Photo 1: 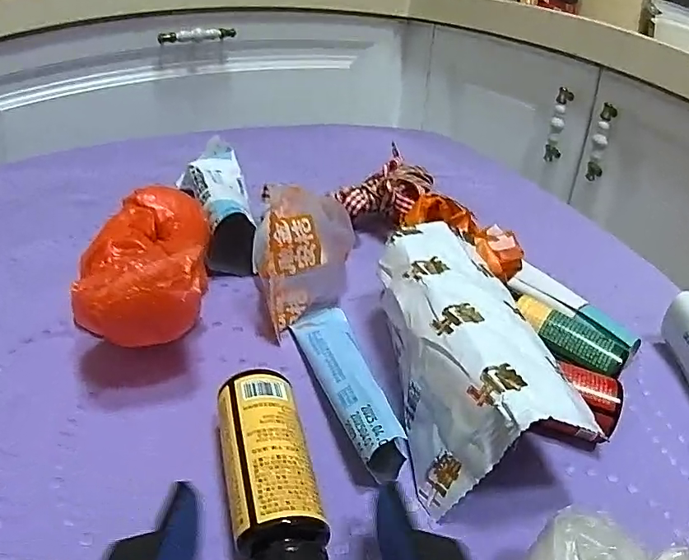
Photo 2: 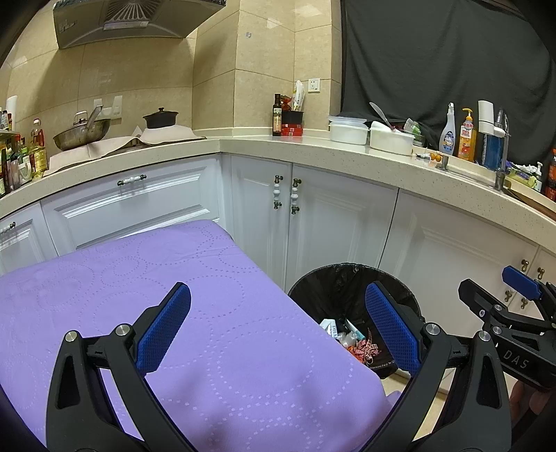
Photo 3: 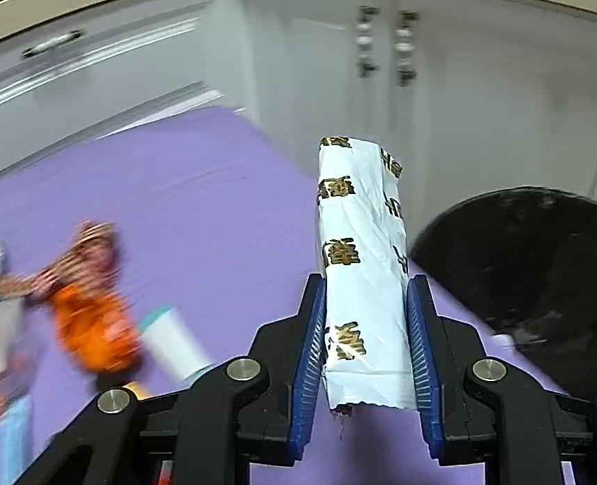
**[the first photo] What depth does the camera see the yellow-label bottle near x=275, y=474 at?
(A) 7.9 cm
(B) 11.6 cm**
(B) 11.6 cm

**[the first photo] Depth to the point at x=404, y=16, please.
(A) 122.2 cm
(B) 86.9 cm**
(B) 86.9 cm

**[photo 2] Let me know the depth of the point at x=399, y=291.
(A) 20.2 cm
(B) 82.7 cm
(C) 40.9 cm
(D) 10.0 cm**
(C) 40.9 cm

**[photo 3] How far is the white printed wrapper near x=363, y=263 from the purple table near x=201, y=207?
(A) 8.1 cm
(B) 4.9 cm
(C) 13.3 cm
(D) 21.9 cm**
(D) 21.9 cm

